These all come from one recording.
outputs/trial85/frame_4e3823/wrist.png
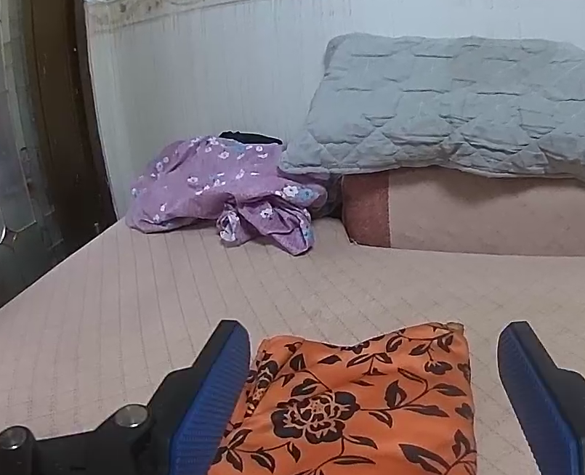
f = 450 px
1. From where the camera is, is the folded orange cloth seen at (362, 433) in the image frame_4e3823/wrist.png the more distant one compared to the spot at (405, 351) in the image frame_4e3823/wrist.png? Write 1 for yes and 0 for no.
0
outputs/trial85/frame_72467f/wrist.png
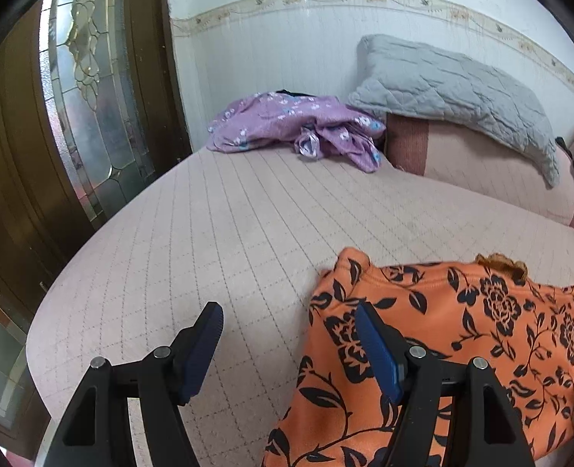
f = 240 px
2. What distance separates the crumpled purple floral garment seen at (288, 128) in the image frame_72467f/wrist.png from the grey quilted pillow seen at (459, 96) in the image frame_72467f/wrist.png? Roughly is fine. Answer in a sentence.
The real-world distance between the crumpled purple floral garment seen at (288, 128) in the image frame_72467f/wrist.png and the grey quilted pillow seen at (459, 96) in the image frame_72467f/wrist.png is approximately 41 cm.
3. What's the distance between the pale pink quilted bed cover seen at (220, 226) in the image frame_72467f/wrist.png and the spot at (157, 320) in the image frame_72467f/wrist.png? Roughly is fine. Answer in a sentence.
The Euclidean distance from the pale pink quilted bed cover seen at (220, 226) in the image frame_72467f/wrist.png to the spot at (157, 320) in the image frame_72467f/wrist.png measures 17 cm.
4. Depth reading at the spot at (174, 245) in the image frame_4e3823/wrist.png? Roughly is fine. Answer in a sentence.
The z-distance from the camera to the spot at (174, 245) in the image frame_4e3823/wrist.png is 87 cm.
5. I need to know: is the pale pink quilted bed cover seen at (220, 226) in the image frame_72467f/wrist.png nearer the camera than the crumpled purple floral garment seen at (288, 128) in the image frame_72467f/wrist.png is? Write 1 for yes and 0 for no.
1
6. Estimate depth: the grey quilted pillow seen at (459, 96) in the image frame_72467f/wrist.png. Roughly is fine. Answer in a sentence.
The distance from the camera to the grey quilted pillow seen at (459, 96) in the image frame_72467f/wrist.png comes out to 35 cm.
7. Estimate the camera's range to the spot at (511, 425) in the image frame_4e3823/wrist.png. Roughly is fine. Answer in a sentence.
Measured from the camera, the spot at (511, 425) in the image frame_4e3823/wrist.png is 40 cm away.
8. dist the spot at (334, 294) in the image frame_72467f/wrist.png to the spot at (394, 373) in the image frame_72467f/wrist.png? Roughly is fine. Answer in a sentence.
As the crow flies, the spot at (334, 294) in the image frame_72467f/wrist.png to the spot at (394, 373) in the image frame_72467f/wrist.png is 14 cm.
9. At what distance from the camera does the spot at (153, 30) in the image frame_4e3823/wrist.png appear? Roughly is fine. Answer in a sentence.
Relative to the camera, the spot at (153, 30) in the image frame_4e3823/wrist.png sits at a depth of 122 cm.
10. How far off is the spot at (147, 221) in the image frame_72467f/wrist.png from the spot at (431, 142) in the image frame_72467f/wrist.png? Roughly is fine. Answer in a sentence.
The direct distance between the spot at (431, 142) in the image frame_72467f/wrist.png and the spot at (147, 221) in the image frame_72467f/wrist.png works out to 66 cm.
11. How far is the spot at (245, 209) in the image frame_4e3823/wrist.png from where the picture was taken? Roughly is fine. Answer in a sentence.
In camera coordinates, the spot at (245, 209) in the image frame_4e3823/wrist.png has a depth of 82 cm.
